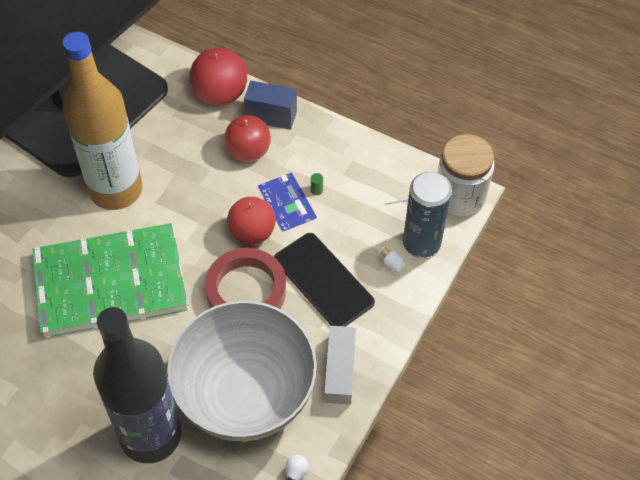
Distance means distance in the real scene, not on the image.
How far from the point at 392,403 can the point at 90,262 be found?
88.2cm

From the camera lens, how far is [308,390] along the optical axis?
1295mm

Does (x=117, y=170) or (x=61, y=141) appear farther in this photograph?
(x=61, y=141)

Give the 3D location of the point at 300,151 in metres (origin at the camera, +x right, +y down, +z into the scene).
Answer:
(-0.028, -0.127, 1.552)

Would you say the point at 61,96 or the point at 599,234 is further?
the point at 599,234

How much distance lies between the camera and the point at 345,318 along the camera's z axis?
140.0cm

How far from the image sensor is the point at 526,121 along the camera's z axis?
250.7cm

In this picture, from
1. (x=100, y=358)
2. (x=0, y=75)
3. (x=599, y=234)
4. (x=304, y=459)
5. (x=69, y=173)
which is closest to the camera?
(x=100, y=358)

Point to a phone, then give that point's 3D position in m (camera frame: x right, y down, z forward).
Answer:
(324, 280), at (0.006, 0.054, 1.430)

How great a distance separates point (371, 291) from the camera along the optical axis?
1.431 meters

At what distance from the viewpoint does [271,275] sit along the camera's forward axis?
4.698ft

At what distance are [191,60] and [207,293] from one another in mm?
422

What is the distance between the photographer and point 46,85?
58.44 inches

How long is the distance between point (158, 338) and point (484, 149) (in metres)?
0.495

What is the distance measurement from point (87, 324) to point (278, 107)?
1.343 feet

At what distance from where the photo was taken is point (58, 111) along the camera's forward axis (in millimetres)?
1575

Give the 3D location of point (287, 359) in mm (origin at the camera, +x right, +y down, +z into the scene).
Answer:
(-41, 150, 1354)

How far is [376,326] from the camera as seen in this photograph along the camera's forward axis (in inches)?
55.25

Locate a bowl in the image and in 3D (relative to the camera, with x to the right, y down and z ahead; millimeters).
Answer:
(242, 370), at (-98, 165, 1365)
